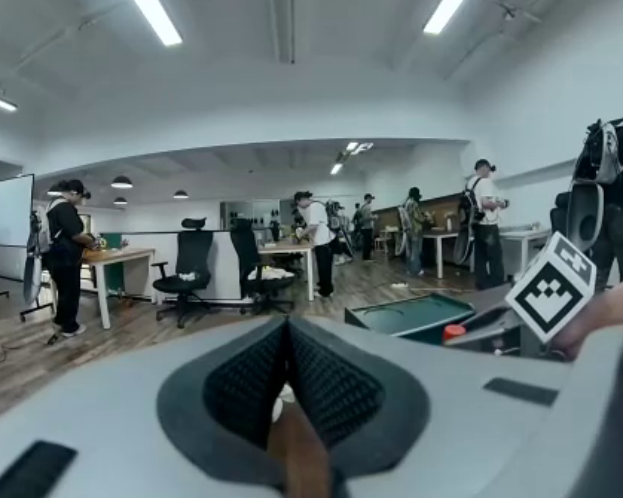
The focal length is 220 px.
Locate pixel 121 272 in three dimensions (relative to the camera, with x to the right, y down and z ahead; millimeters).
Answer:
(-2678, 453, 2592)

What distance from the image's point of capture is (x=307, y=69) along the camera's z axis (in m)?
2.527

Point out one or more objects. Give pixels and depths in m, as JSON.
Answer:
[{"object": "box", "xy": [402, 311], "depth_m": 0.479}, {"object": "red cap", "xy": [454, 333], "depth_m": 0.292}]

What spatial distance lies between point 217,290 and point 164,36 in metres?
2.870

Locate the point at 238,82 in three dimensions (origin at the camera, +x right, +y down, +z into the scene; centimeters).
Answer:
(-99.2, -231.3, 248.1)

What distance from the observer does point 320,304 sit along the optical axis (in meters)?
3.008

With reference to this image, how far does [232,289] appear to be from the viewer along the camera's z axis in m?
2.746

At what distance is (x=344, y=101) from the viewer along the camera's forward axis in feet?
8.660

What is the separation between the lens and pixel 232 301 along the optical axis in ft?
9.055

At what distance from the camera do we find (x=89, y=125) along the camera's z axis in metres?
2.333

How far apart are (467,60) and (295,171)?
4074mm

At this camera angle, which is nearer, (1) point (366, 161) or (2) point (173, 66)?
(2) point (173, 66)

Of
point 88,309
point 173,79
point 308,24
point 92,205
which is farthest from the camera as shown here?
point 92,205

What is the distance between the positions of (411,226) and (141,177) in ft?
20.985

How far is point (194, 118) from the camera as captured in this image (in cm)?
251.2

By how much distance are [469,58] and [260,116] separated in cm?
302.2

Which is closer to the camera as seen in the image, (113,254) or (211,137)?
(113,254)

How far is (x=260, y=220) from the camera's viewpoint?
5.381 m
